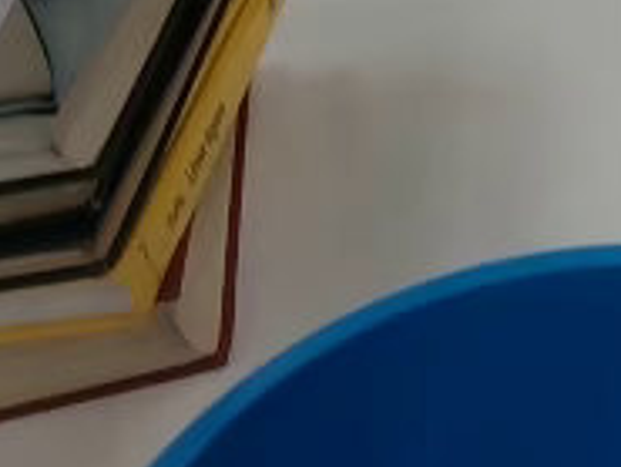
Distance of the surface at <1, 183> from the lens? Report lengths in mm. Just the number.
292
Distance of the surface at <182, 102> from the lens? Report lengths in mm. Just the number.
360
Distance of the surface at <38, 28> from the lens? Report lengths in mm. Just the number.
263
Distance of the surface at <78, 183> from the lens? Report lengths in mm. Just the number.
293
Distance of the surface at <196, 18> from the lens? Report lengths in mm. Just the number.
377
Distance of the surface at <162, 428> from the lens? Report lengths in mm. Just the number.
342
